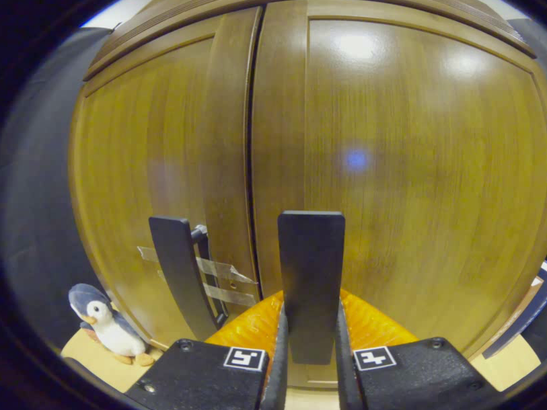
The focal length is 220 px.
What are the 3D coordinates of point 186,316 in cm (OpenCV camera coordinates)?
(-7.0, 9.4, 13.4)

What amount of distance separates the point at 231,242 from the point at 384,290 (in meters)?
0.117

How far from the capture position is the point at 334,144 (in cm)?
11.2

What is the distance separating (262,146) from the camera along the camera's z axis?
0.124m

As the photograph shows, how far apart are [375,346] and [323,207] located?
0.295 feet

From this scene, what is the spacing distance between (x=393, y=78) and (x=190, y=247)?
0.161 m

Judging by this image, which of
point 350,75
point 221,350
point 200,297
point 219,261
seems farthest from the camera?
point 219,261

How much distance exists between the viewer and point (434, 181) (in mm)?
101

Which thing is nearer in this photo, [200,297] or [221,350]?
[221,350]

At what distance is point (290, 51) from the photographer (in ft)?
0.334

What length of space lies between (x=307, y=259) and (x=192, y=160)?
0.104m

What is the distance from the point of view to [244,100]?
11.9 cm

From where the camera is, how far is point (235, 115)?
0.123m

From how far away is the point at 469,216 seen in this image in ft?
0.322

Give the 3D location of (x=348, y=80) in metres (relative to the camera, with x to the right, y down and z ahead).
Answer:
(0.040, -0.082, 0.099)

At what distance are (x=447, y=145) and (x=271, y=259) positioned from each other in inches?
5.64

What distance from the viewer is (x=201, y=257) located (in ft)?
0.503

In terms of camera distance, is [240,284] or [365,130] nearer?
[365,130]

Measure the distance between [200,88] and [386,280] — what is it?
0.200 m

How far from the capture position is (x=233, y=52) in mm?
110

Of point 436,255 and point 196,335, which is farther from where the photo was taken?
point 196,335

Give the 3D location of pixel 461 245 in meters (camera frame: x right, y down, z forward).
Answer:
(0.129, 0.033, 0.104)

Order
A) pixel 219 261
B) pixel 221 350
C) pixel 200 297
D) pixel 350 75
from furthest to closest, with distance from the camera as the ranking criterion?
1. pixel 219 261
2. pixel 200 297
3. pixel 350 75
4. pixel 221 350
